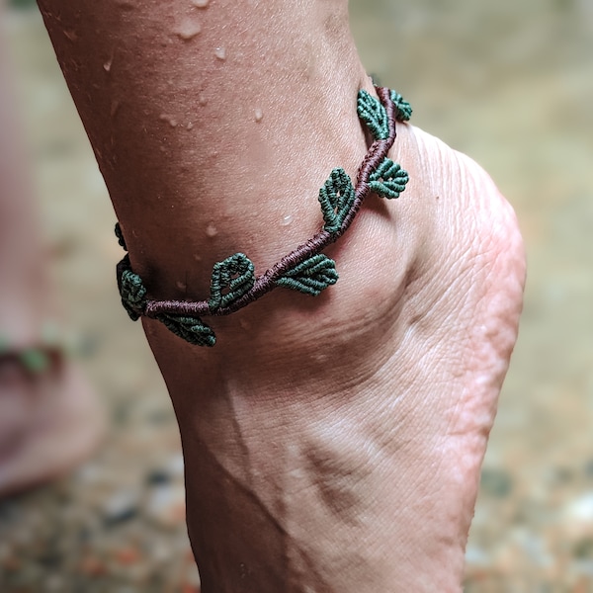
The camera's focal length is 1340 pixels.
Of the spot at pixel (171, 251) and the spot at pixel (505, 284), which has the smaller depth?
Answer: The spot at pixel (171, 251).
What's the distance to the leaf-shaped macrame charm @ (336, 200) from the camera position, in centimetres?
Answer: 33.4 centimetres.
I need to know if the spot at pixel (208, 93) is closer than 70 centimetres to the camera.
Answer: Yes.
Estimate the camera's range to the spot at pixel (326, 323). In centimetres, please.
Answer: 34.2 centimetres.
